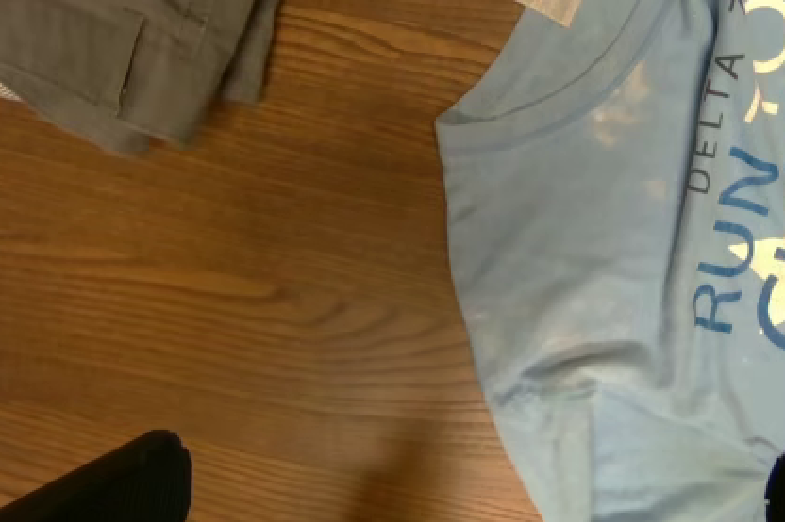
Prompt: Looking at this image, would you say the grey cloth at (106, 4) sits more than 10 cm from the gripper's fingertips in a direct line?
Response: Yes

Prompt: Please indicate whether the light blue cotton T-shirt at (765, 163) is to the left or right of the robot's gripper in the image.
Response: Right

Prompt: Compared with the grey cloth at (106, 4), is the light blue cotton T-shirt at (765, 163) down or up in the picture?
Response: Down

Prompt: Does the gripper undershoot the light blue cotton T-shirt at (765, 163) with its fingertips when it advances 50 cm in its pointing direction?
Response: No

